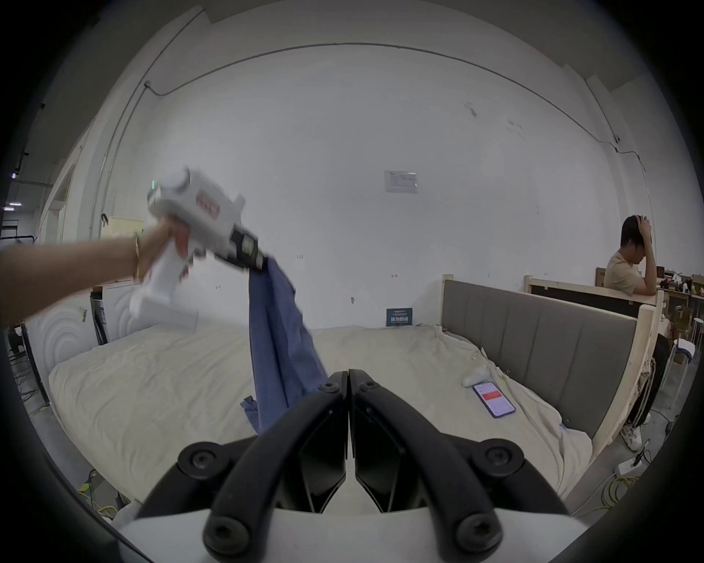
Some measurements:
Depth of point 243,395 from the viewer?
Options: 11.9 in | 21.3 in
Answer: 21.3 in
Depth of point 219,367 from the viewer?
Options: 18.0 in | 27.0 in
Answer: 27.0 in
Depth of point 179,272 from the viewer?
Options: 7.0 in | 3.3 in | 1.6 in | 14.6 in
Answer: 7.0 in
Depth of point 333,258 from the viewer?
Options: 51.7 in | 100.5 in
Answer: 51.7 in
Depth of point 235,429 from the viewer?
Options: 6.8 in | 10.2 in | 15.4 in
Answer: 15.4 in
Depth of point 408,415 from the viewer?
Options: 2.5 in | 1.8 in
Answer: 2.5 in
